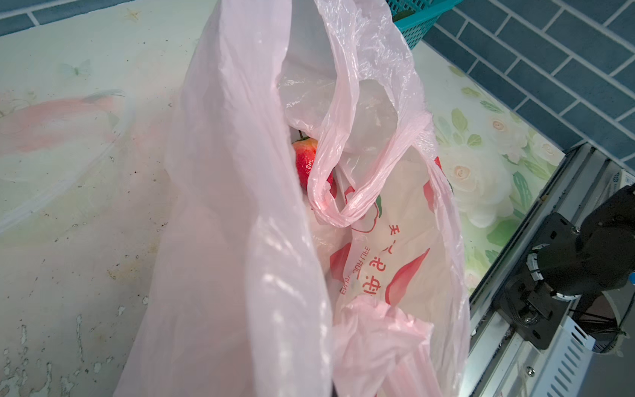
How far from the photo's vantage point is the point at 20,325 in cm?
23.0

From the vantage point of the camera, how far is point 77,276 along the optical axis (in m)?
0.26

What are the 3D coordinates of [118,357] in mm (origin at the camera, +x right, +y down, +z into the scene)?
(-196, 146, 234)

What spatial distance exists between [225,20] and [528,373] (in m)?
0.43

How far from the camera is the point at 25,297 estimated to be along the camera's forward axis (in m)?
0.24

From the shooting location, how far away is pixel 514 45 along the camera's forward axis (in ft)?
1.73

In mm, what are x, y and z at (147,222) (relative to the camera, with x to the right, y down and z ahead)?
(-205, 27, 295)

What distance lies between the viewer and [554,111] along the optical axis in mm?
534

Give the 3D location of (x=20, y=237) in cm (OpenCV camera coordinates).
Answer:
(-32.8, 3.9, 26.3)

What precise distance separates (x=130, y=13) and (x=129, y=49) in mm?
88

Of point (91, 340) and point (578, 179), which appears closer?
point (91, 340)

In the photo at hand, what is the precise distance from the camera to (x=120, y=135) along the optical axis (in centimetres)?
34.0

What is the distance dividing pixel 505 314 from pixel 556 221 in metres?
0.18

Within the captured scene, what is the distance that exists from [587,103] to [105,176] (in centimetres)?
80.2

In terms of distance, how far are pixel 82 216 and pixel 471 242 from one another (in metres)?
0.51

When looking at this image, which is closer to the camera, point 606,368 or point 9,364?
point 9,364

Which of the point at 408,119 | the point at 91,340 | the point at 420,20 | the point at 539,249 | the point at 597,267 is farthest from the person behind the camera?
the point at 420,20

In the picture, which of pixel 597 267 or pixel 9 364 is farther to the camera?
pixel 597 267

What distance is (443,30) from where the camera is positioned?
1.957 ft

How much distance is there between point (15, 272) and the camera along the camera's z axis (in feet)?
0.81

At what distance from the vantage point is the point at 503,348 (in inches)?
12.22

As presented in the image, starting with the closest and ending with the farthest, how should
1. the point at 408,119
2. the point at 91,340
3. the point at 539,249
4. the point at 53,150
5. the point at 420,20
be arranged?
1. the point at 408,119
2. the point at 91,340
3. the point at 53,150
4. the point at 539,249
5. the point at 420,20

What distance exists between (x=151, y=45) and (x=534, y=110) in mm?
738
